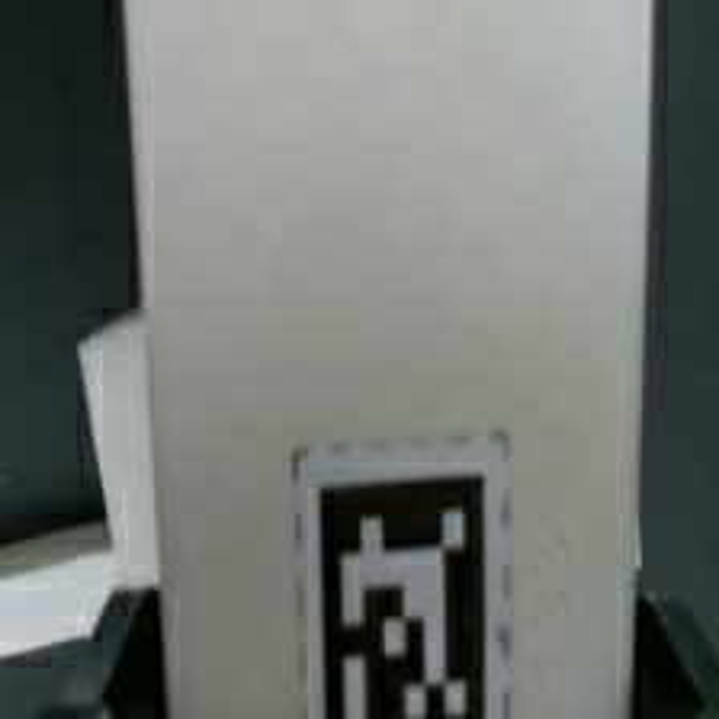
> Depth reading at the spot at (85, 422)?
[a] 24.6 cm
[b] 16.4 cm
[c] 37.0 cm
[a] 24.6 cm
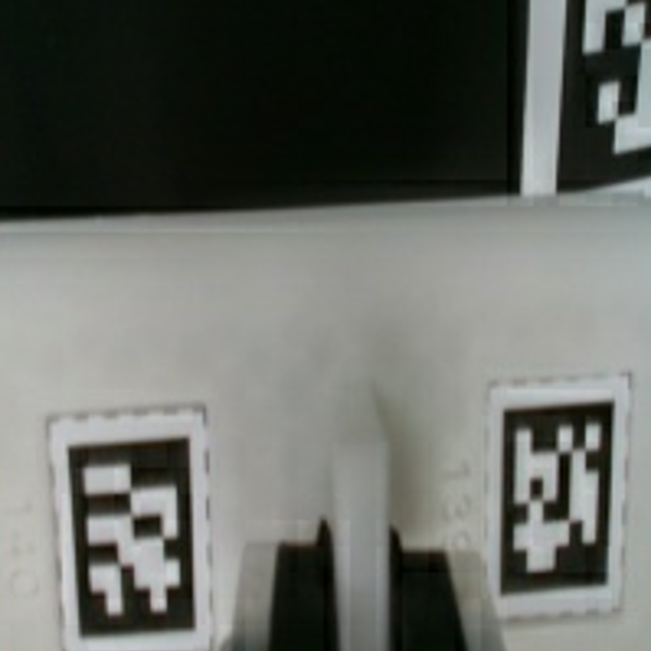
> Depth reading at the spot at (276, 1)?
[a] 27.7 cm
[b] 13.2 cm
[b] 13.2 cm
